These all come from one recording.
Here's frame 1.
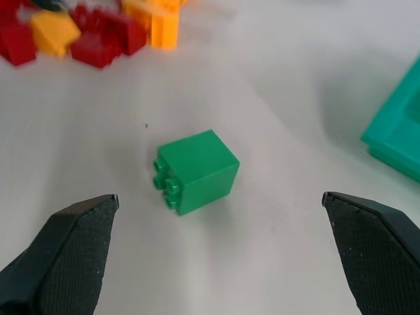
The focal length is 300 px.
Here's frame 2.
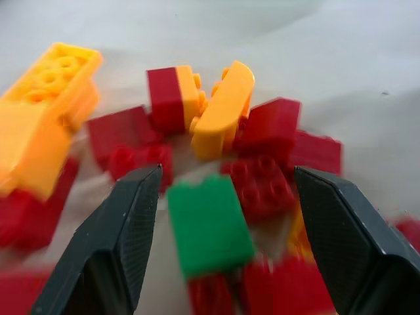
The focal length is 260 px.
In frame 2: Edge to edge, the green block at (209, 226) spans 31 millimeters.
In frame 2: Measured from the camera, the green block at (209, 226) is 112 millimeters away.
